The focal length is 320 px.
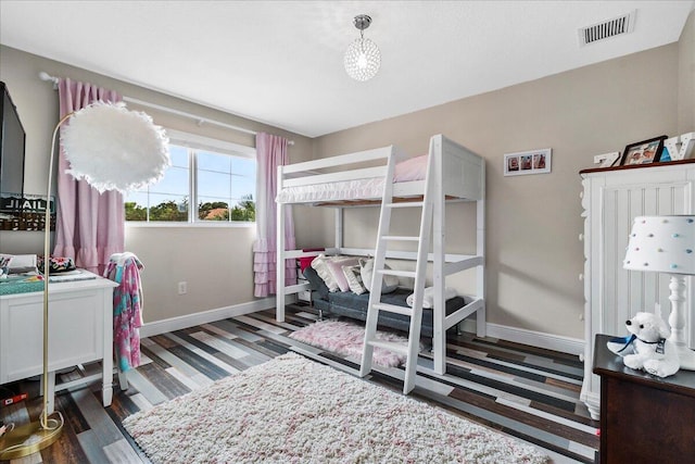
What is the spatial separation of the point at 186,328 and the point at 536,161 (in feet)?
12.2

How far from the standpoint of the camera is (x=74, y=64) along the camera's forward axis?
256 centimetres

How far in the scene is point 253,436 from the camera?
162 centimetres

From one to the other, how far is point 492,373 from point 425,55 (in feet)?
7.85

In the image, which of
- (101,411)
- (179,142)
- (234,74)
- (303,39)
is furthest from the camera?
(179,142)

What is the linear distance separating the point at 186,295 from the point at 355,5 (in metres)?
3.00

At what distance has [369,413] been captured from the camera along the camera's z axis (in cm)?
180

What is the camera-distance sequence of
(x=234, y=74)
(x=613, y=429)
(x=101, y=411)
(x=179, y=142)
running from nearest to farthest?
(x=613, y=429) → (x=101, y=411) → (x=234, y=74) → (x=179, y=142)

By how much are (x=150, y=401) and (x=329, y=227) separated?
2.88 metres

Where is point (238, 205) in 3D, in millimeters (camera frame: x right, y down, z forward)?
(-1297, -310, 3797)

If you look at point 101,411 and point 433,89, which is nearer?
point 101,411

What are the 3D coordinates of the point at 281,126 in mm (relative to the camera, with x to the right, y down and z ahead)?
(-842, -1350, 4094)

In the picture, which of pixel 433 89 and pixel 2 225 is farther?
pixel 433 89

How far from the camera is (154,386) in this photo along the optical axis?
2.14 metres

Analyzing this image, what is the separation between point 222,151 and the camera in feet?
11.8

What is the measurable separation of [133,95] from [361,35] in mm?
2175

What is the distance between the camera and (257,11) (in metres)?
1.93

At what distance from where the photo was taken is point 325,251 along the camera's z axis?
13.6 ft

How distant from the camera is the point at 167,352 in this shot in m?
2.69

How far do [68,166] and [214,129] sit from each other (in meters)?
1.39

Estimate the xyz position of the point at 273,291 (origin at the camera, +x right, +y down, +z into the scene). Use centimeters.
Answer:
(-92, 74, 397)

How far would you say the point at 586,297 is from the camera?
5.95ft
